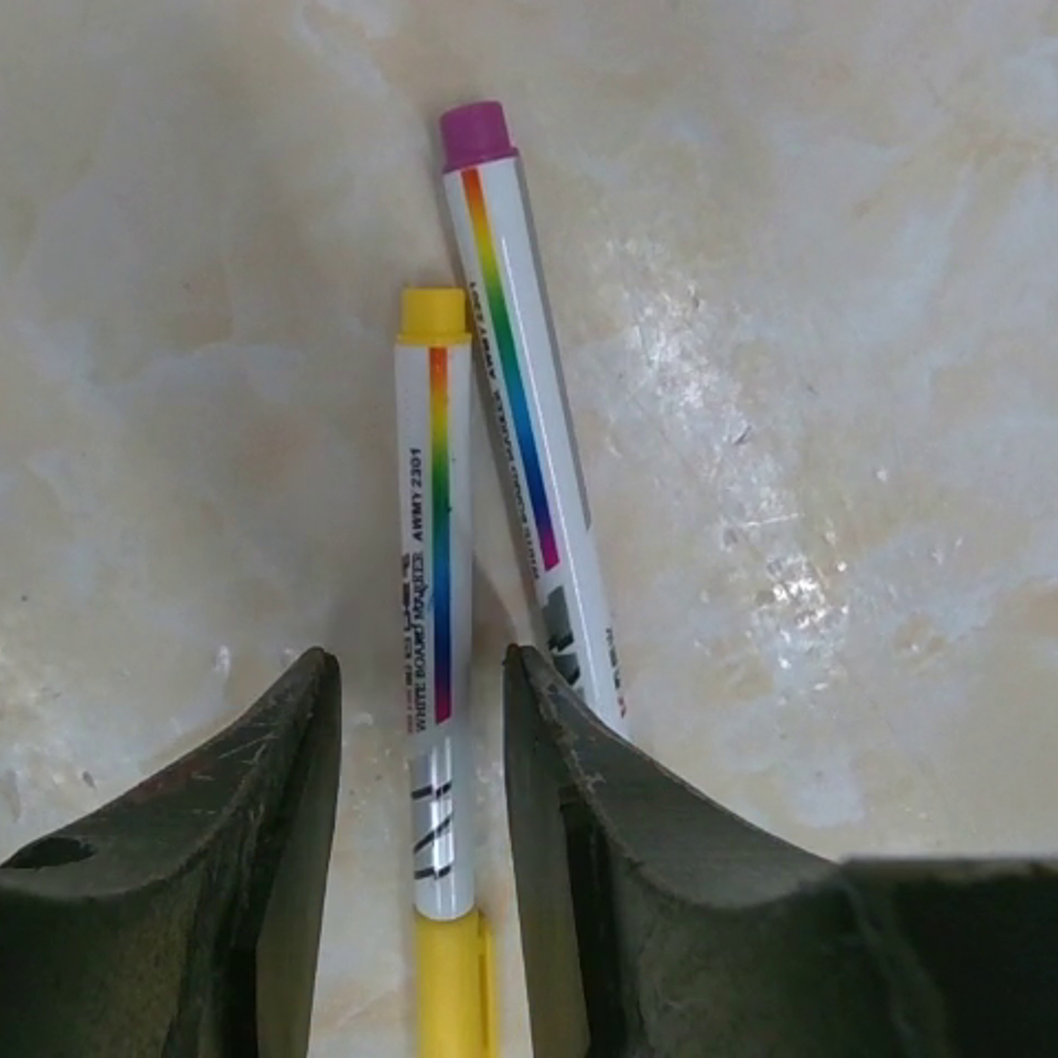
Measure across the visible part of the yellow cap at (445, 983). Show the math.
Real size ≈ 1.3 cm
Edge pixels: (418, 984), (491, 982)
Size in the image = √((491 − 418)² + (984 − 982)²) = 73 px
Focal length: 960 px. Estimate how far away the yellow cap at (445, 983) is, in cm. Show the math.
Distance from the camera = focal length × real size / size in the image = 960 × 1.3 / 73 = 17.1 cm
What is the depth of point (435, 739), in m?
0.15
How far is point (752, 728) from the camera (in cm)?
15.8
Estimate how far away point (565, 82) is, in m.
0.13
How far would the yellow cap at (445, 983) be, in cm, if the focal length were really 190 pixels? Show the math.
Distance from the camera = focal length × real size / size in the image = 190 × 1.3 / 73 = 3.4 cm
